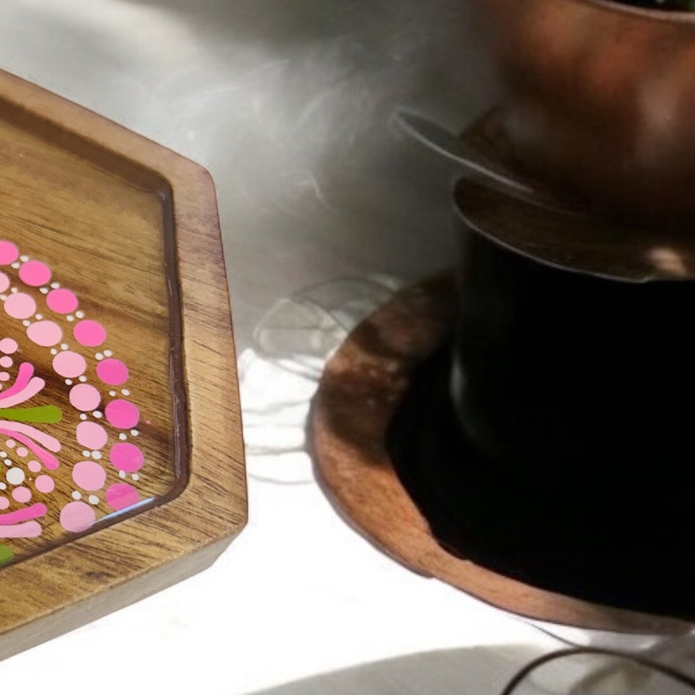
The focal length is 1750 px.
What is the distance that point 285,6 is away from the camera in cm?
94

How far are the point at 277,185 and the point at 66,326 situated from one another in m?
0.17

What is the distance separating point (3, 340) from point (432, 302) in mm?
194

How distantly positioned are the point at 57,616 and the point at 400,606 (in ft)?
0.40

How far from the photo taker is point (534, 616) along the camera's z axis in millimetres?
621

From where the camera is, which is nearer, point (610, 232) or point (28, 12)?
point (610, 232)

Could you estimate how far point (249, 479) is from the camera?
2.21ft

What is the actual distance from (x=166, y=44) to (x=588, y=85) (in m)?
0.31

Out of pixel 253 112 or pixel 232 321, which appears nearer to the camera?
pixel 232 321

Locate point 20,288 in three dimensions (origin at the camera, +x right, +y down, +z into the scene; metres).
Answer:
(-0.13, -0.02, 0.71)

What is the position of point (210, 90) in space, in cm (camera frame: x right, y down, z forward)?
(-7, -13, 87)

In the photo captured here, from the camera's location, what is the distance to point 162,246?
0.73 m

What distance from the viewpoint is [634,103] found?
2.11ft

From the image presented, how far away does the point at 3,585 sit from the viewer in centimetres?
59

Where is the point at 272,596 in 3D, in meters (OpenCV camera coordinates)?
(-0.03, 0.09, 0.62)

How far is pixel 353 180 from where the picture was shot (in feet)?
2.73

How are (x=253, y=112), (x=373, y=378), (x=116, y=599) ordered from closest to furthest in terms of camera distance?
1. (x=116, y=599)
2. (x=373, y=378)
3. (x=253, y=112)

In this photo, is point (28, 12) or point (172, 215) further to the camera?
point (28, 12)

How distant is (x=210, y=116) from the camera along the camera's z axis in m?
0.86

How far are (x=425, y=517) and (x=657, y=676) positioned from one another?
131 millimetres

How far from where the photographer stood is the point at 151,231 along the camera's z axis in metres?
0.74

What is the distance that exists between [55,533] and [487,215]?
202mm

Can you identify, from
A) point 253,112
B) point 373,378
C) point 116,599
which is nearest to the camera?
point 116,599
